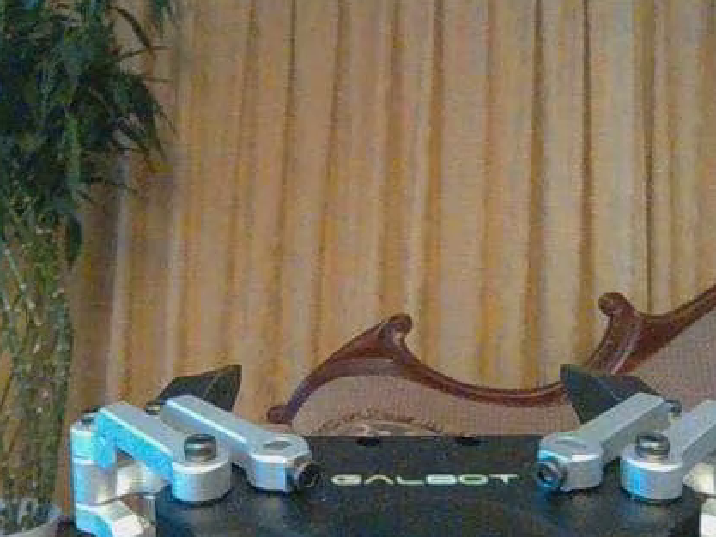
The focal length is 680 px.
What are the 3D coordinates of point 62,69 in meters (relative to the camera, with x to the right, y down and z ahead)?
(-0.773, -0.522, 1.742)

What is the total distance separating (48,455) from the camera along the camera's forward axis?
1.850 meters

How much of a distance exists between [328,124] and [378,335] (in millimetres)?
906

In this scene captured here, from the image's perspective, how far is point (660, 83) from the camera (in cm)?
223.1

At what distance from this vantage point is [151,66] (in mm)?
2413

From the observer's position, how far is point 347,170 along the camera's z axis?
236.4 centimetres

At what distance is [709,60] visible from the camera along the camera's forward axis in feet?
7.331

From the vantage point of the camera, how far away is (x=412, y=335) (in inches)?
90.58

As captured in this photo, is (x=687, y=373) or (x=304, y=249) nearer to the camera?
(x=687, y=373)

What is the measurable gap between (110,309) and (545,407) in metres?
1.553

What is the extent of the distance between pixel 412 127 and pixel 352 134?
8.39 inches

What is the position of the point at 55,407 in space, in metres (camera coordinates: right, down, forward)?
(-0.807, 0.369, 1.842)

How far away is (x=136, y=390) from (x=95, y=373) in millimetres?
163

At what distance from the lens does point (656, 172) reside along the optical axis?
223.7cm

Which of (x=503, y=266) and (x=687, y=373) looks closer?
(x=687, y=373)

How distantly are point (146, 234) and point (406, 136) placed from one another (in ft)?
3.262

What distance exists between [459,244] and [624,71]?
2.623 feet

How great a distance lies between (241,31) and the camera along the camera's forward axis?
241.1 centimetres

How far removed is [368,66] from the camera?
7.716ft

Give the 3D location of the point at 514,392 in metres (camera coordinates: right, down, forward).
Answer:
(0.406, 0.318, 1.771)
